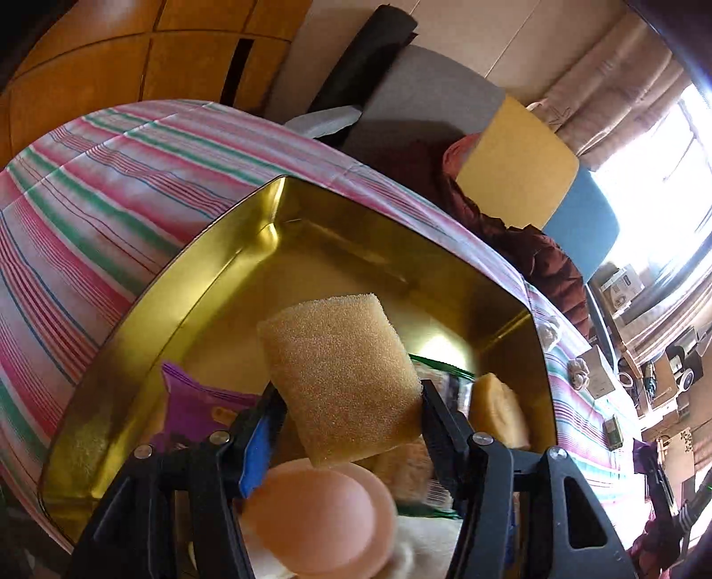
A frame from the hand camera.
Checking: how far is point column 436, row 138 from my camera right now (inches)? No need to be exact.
29
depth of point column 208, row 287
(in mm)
170
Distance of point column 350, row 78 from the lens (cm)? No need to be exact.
70
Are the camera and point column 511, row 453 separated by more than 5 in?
No.
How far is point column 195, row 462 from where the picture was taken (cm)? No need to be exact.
6
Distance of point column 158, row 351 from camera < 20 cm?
Yes.
